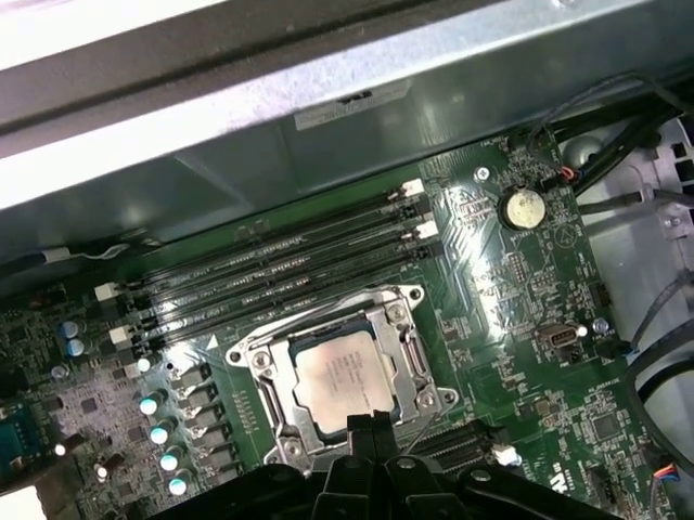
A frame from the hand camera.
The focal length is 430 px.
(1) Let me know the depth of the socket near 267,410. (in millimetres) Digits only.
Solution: 209
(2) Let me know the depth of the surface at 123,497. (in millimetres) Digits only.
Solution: 210
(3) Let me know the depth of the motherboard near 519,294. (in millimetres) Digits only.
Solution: 221
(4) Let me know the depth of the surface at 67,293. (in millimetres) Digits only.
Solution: 207
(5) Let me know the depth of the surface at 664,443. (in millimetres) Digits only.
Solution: 217
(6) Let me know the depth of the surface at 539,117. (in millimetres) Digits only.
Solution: 212
